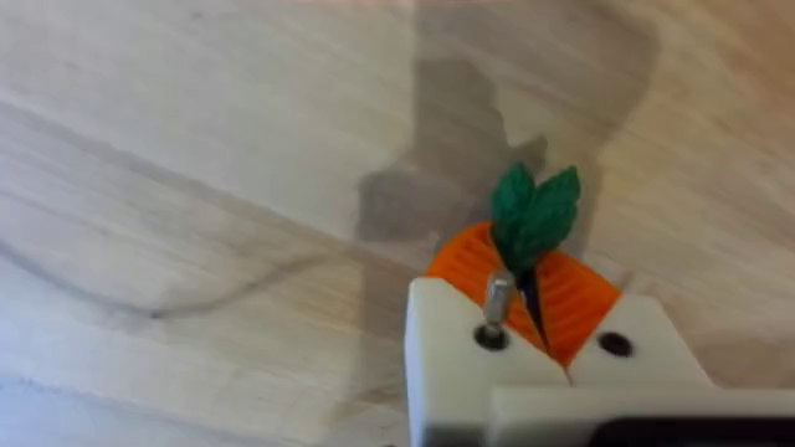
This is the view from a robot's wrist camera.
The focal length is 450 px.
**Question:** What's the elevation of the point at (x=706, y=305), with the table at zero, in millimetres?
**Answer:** 0mm.

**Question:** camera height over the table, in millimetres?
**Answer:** 173mm.

